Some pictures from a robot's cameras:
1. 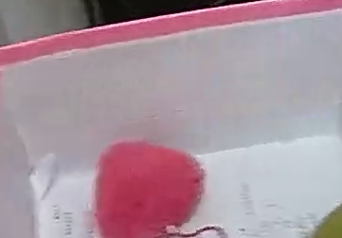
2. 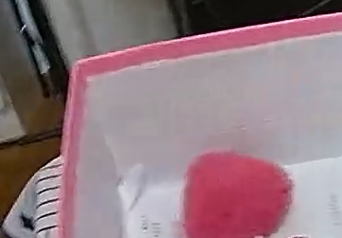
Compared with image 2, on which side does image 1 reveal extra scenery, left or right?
right
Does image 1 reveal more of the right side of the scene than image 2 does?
yes
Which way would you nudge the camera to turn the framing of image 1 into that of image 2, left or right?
left
